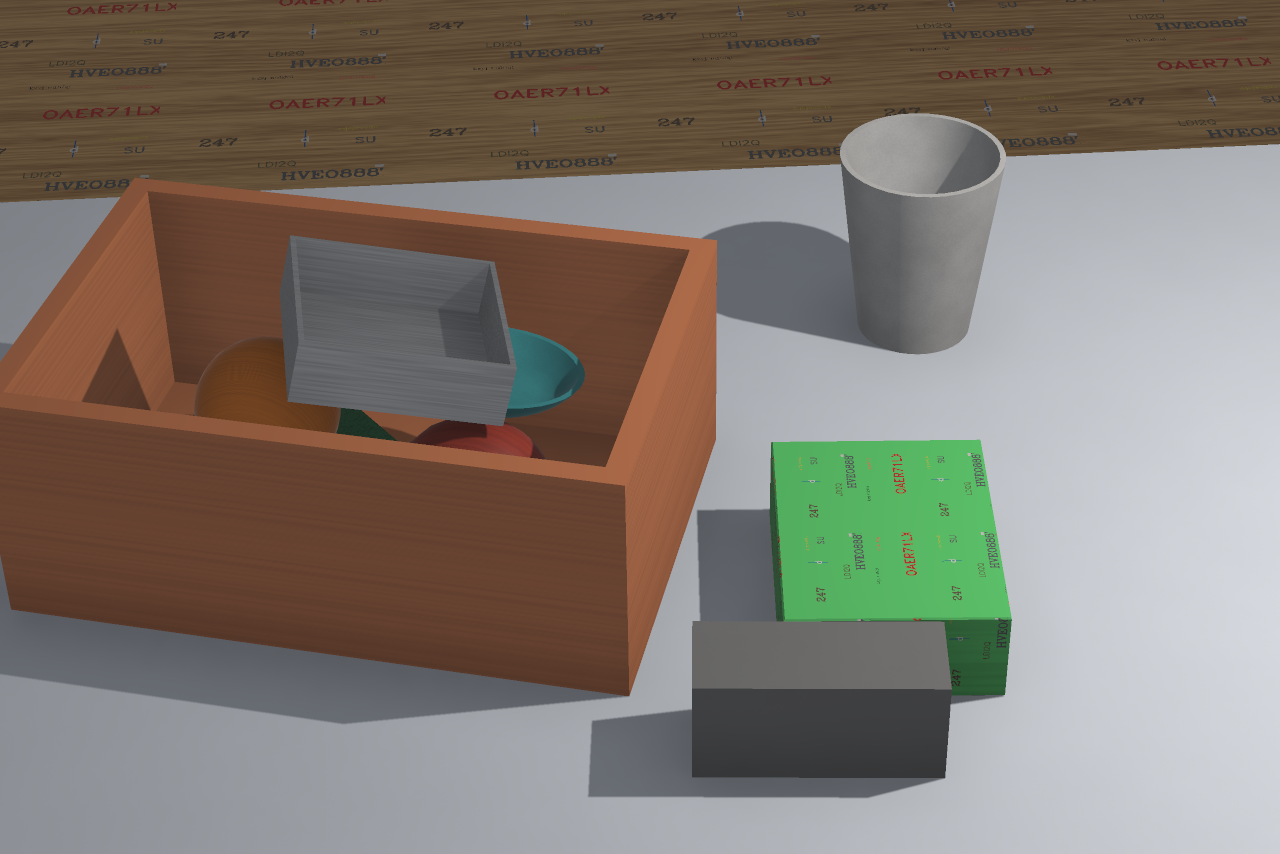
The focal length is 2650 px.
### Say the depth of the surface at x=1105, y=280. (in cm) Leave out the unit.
147

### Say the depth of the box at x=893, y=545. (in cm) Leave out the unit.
121

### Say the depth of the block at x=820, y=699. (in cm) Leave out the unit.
113

